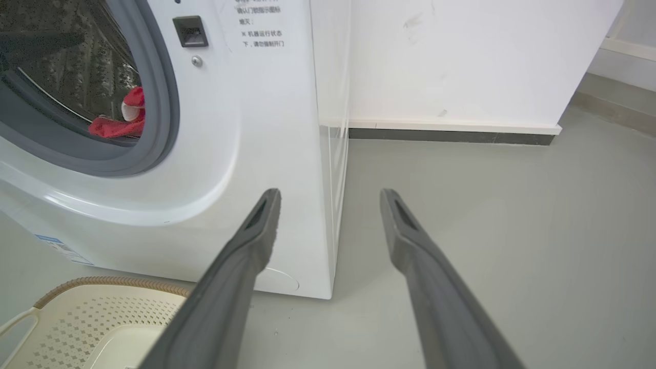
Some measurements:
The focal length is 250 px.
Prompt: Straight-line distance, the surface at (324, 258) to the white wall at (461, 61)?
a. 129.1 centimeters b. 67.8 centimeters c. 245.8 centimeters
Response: b.

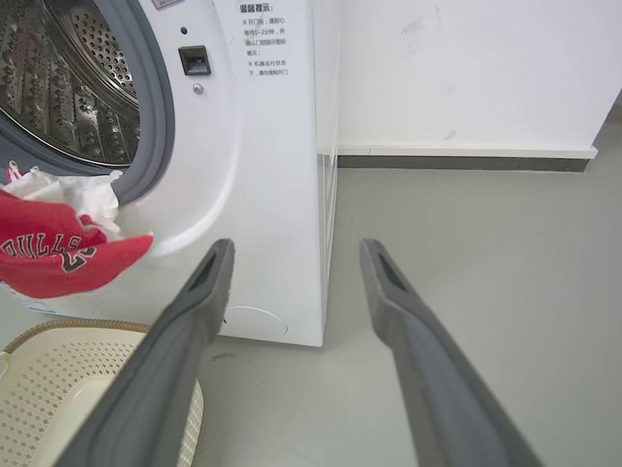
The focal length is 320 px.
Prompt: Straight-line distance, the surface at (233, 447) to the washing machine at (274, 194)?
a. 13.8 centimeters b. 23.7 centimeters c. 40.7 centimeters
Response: c.

